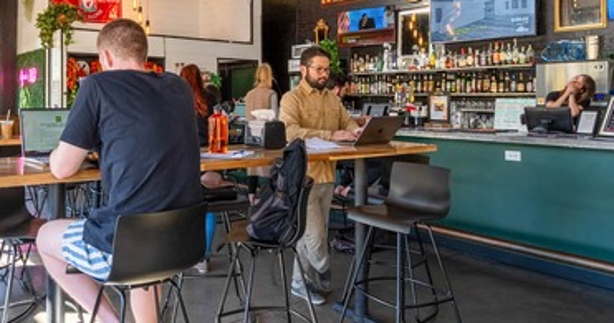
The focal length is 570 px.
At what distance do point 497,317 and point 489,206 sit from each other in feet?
4.46

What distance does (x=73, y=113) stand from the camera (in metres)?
2.13

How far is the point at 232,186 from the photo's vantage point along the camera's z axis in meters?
3.20

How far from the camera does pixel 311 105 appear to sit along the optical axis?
13.6 ft

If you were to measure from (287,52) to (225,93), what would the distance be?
5.01 ft

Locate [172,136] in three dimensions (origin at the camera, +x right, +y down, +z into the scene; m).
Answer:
(-0.54, -0.10, 2.21)

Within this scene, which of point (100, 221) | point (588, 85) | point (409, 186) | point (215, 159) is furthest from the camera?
point (588, 85)

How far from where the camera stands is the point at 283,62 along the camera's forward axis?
37.3ft

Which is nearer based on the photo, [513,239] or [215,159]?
[215,159]

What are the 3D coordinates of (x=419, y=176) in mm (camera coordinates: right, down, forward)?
(640, 70, 3562)

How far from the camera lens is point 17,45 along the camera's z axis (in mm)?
11468

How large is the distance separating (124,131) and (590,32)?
6539mm

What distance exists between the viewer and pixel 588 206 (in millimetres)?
4587

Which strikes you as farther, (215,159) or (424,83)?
(424,83)

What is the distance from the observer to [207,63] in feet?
34.7

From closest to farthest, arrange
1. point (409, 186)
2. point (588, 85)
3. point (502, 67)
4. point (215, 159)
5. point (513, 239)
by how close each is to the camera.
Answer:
1. point (215, 159)
2. point (409, 186)
3. point (513, 239)
4. point (588, 85)
5. point (502, 67)

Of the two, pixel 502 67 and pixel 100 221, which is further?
pixel 502 67

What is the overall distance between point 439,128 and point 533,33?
9.04 ft

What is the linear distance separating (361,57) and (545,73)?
10.7 feet

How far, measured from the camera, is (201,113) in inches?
163

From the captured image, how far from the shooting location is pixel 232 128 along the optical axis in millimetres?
4704

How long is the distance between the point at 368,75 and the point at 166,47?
3671 mm

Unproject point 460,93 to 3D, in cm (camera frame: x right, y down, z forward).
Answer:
(206, -97, 819)
